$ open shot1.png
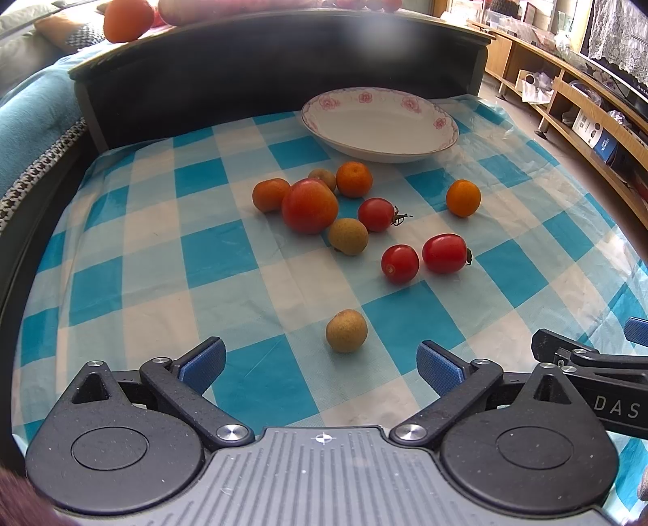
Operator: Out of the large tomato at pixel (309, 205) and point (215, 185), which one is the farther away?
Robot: Point (215, 185).
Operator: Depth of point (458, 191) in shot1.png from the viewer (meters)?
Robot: Approximately 0.246 meters.
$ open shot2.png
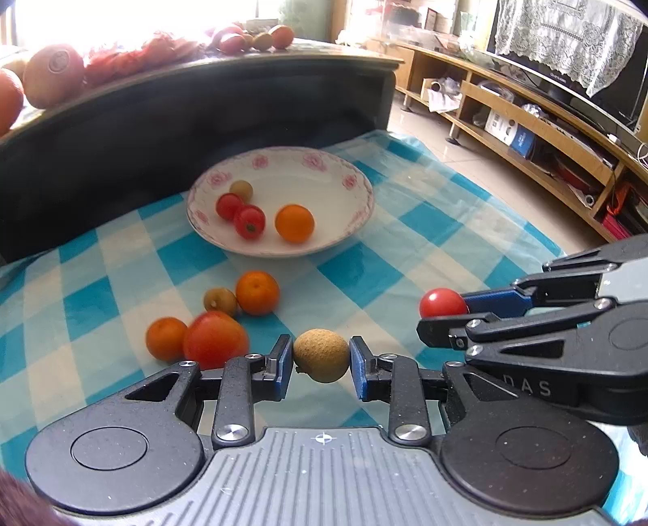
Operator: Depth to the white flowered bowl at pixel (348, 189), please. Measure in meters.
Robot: Approximately 0.313 meters.
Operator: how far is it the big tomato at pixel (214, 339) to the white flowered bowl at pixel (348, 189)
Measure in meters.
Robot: Approximately 0.212 meters.
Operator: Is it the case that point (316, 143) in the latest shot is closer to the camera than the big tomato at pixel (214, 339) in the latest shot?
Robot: Nope.
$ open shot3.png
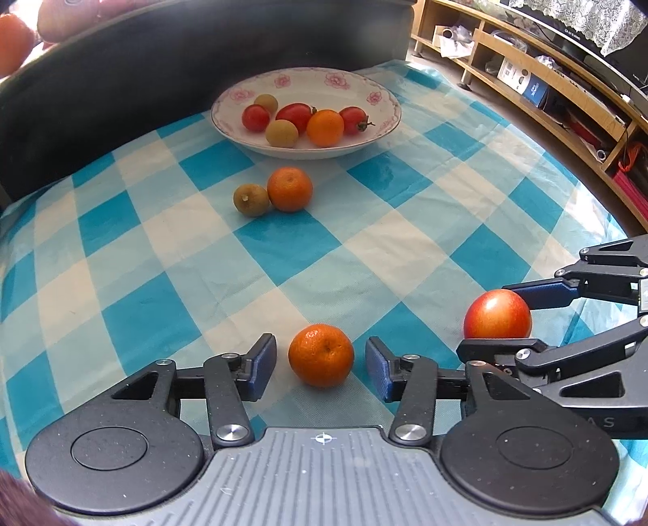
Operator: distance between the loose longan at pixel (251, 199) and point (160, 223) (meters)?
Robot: Approximately 0.078 meters.
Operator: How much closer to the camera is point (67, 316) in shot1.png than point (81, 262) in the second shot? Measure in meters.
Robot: 0.061 meters.
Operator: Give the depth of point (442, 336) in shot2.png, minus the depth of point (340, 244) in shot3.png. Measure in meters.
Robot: -0.059 meters.
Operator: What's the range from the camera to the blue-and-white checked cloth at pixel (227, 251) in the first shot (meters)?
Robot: Approximately 0.231 meters.
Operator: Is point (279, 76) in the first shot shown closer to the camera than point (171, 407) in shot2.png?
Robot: Nope.
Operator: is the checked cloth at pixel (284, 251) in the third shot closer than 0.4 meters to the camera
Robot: Yep.
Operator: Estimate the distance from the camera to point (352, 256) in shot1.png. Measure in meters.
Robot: Approximately 0.233 meters.
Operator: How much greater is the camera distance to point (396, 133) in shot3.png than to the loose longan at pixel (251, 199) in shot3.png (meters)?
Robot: Approximately 0.086 meters.
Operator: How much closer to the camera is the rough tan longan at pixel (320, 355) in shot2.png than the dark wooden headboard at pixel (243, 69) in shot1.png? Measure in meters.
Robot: 0.182 meters.
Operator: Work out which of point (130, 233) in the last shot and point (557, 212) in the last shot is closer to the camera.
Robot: Point (130, 233) in the last shot.
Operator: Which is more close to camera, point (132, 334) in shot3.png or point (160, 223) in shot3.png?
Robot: Point (132, 334) in shot3.png.
